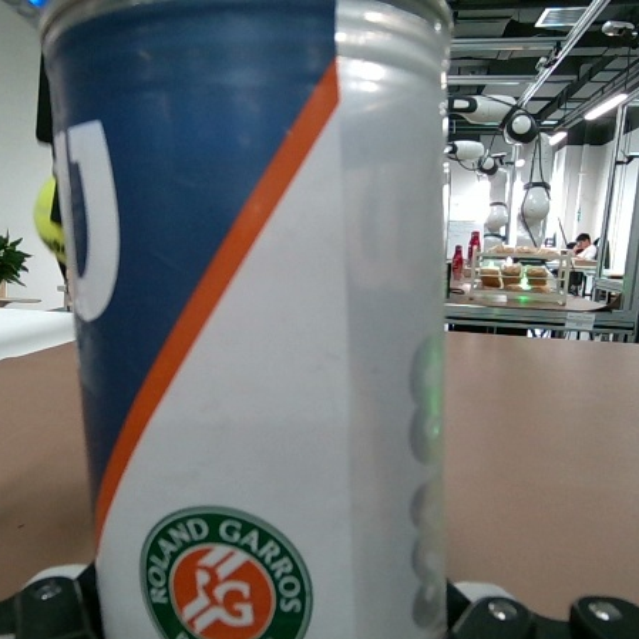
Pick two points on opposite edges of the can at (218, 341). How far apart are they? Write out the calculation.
True span ≈ 6.3 cm
Opposite edges: (77, 341), (444, 341)
Span in the image = 444 − 77 = 367 px
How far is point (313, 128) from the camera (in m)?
0.077
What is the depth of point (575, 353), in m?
0.954
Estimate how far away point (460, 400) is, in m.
0.646
